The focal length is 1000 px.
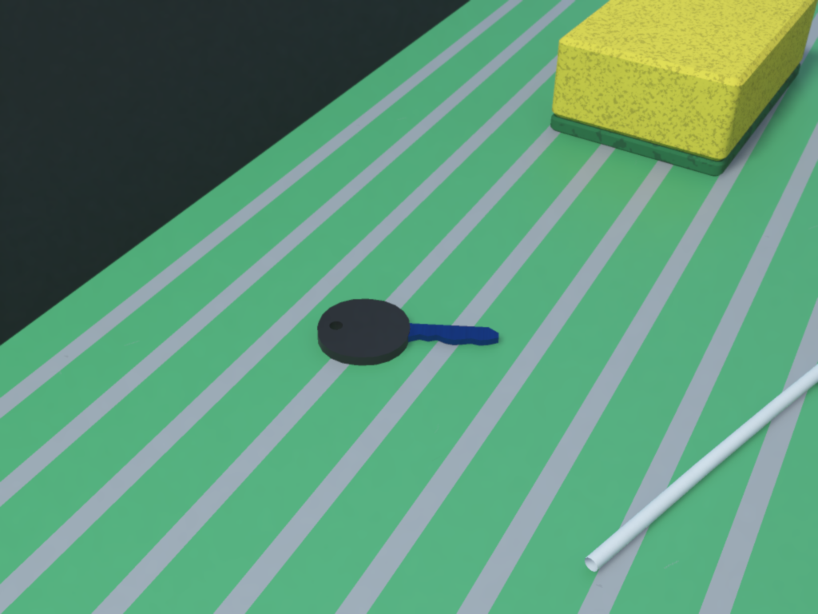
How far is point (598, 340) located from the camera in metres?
0.293

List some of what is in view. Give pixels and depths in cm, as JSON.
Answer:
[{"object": "key", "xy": [384, 332], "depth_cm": 29.1}]

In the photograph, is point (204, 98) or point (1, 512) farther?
point (204, 98)

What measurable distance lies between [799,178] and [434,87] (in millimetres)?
152

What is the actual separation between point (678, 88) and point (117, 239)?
1.075 ft

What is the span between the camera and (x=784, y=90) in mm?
419

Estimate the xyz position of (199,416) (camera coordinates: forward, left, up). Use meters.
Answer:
(0.267, 0.056, -0.030)

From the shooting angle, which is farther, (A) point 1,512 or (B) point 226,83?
(B) point 226,83

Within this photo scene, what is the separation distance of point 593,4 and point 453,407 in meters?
0.304

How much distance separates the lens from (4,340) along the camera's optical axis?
1.644ft

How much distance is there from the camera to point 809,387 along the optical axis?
0.275 meters

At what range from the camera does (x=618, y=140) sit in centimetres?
38.1

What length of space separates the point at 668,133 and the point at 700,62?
27mm

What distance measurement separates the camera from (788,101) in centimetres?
41.7

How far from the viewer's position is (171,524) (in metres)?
0.238

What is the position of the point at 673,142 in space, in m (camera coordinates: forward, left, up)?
(0.369, -0.098, 0.061)

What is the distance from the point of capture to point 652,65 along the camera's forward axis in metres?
0.358
